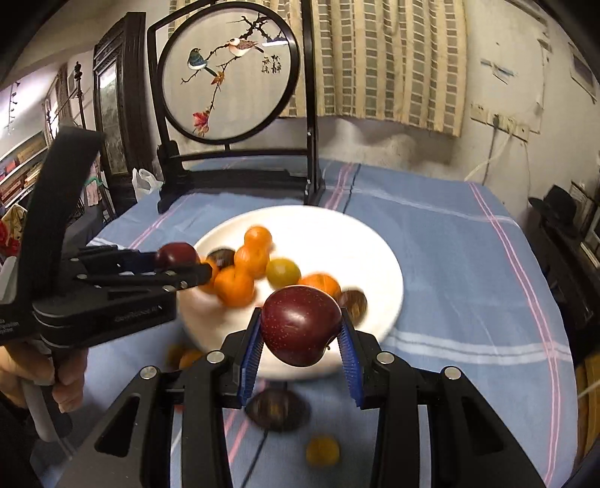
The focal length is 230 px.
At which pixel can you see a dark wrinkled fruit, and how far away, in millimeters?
(278, 409), 147 millimeters

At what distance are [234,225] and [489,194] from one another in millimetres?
602

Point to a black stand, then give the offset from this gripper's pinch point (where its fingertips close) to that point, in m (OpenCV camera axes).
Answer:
(229,71), offset (-0.128, -0.358, 0.166)

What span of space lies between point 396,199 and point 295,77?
0.301 m

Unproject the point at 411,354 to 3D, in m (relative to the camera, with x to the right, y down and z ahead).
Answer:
(0.108, 0.097, 0.193)

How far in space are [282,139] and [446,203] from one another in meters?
0.864

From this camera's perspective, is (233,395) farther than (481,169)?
No

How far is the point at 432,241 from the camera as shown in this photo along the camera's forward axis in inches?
12.74

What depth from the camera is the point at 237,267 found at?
0.857 ft

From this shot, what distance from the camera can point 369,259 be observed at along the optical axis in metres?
0.284

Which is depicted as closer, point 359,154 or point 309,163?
point 309,163

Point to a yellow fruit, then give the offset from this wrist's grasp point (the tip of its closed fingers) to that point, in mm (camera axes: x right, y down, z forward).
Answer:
(323, 451), offset (15, 105, -7)

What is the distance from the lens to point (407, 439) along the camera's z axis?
4.1 centimetres

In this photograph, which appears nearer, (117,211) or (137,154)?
(137,154)

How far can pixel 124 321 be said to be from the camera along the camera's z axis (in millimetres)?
82

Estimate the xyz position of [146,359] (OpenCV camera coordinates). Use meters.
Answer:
(-0.171, 0.115, 0.193)

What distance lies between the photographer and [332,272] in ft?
0.927

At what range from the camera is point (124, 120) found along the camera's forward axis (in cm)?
94.2

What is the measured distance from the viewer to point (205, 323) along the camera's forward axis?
21.5 centimetres

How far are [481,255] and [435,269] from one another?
0.108 metres
